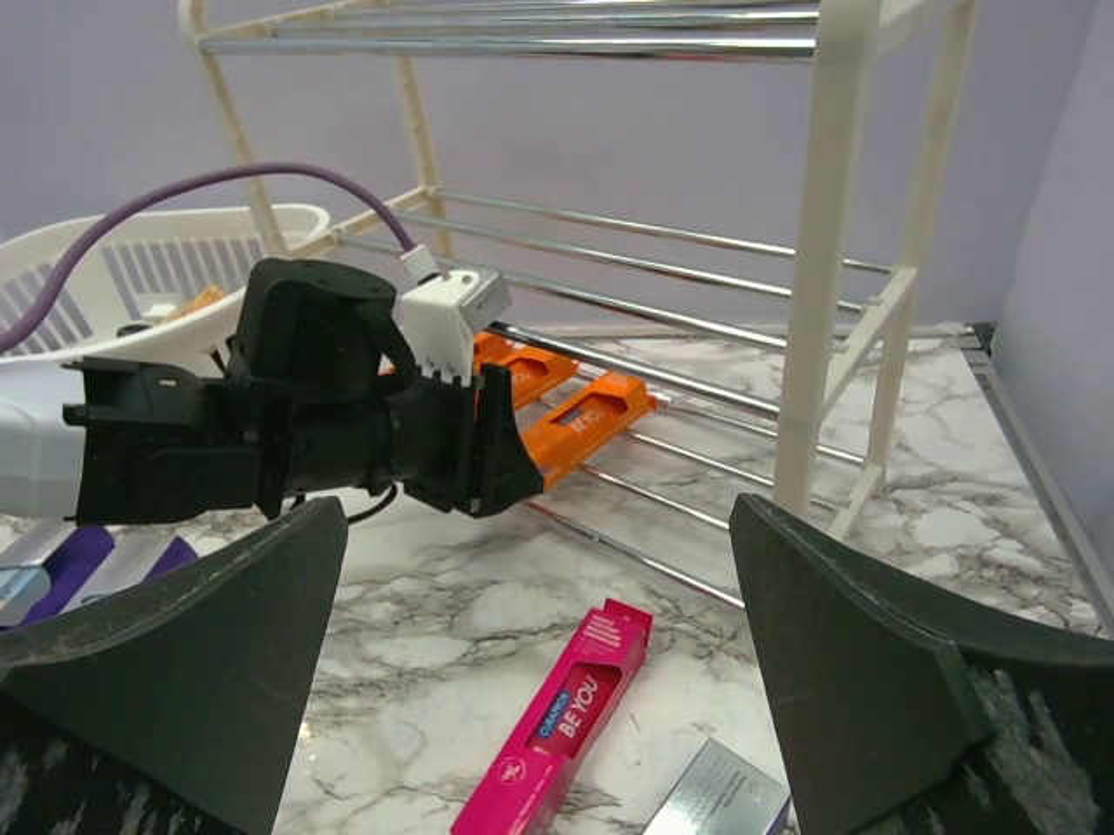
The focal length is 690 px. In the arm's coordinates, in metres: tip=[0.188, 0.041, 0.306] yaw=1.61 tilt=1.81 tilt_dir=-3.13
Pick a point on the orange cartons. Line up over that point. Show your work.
Orange cartons: pixel (583, 423)
Where the gripper would land: below the image
Gap right in the image: about 0.000 m
Gap up in the image: about 0.342 m
Image right, in the arm's axes = (cos(yaw), sin(yaw)) = (cos(1.61), sin(1.61)) = (-0.039, 0.999)
Image up, in the arm's axes = (-sin(yaw), cos(yaw)) = (-0.999, -0.039)
Move = gap right * image right + gap up * image up = 0.000 * (-0.039, 0.999) + 0.342 * (-0.999, -0.039) = (-0.342, -0.013) m
New position = tip + move = (0.188, 0.041) + (-0.342, -0.013) = (-0.154, 0.028) m
Length of the move = sqrt((-0.342)^2 + (-0.013)^2) = 0.342 m
Already lined up (within 0.02 m)? 0.342 >= 0.02, so no
